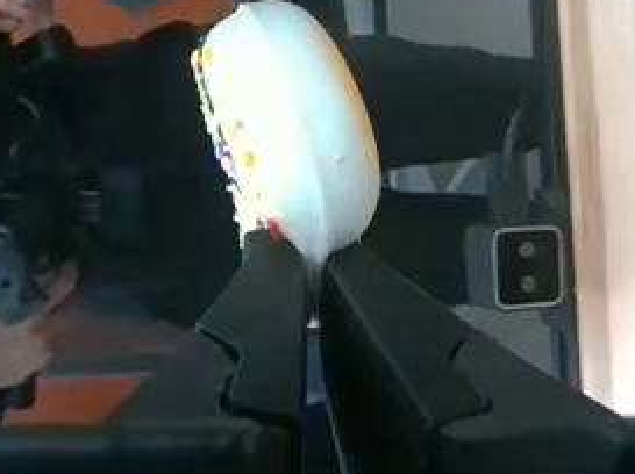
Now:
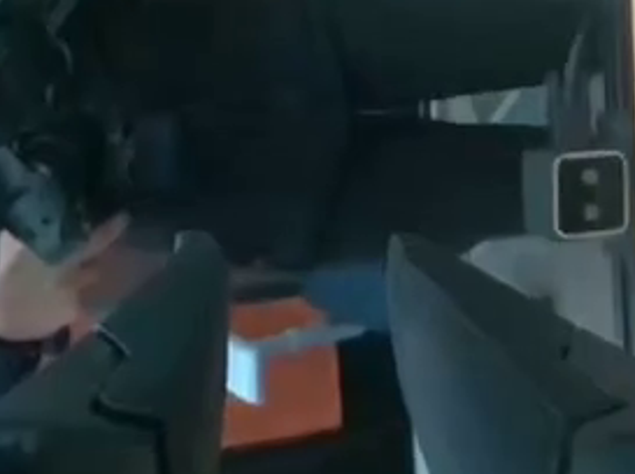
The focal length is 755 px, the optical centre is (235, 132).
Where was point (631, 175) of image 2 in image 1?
[565, 247]
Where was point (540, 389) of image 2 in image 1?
on the gripper
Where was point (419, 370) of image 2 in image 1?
on the gripper
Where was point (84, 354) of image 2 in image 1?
on the gripper
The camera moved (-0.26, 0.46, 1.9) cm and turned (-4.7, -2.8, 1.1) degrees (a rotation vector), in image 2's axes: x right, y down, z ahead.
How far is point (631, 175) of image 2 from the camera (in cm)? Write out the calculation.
In image 1: (565, 247)
Lens distortion: small
With the camera's turn undone = (565, 247) rotated by (4.7, 2.8, -1.1) degrees = (608, 179)
Disparity in x = 608 − 631 = -23 px
Pixels from centre = 608 − 235 = 373 px
Depth = (focal length × move right − pixels from centre × move ahead) / disparity = (755 × (-0.26) − 373 × 1.9) / (-23) = (-196.3 − 708.7) / (-23) = -905 / (-23) = 39.3 cm
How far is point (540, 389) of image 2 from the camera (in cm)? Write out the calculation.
In image 1: it moves with the camera, so can't triangulate
Estimated depth ≈ 6.3 cm
